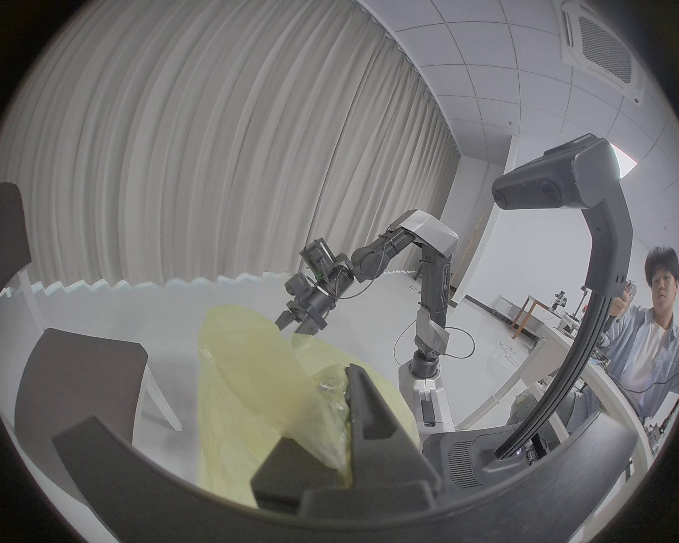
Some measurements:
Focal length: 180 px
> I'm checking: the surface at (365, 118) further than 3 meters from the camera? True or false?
False
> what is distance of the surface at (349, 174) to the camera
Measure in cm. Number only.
168.4
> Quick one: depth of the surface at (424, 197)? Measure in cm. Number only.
277.7
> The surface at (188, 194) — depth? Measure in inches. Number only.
35.2
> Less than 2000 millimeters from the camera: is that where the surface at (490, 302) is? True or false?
False
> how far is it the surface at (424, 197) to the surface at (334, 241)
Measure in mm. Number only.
1935
